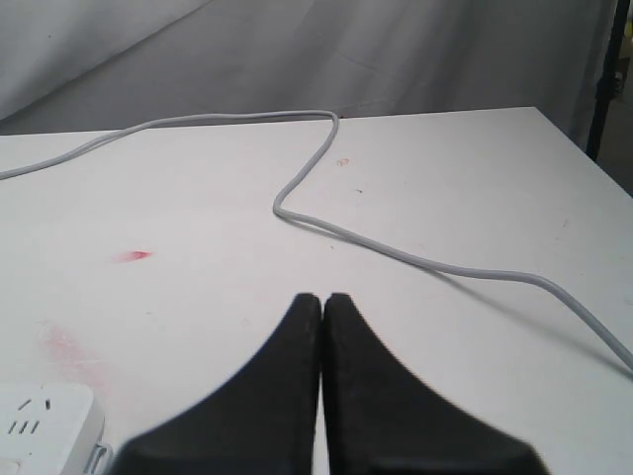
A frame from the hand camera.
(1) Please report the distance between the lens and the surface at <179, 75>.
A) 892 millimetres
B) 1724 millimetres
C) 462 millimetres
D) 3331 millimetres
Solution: A) 892 millimetres
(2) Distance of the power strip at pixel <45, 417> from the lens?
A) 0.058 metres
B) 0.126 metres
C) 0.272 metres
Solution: C) 0.272 metres
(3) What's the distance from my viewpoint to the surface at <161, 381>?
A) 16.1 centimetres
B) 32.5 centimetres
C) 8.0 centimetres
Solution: B) 32.5 centimetres
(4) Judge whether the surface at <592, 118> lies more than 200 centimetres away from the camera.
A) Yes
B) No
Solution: B) No
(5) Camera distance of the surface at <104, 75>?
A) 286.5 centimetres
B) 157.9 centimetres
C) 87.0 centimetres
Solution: C) 87.0 centimetres
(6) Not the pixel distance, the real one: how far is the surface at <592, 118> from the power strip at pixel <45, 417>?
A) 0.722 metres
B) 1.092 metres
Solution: B) 1.092 metres
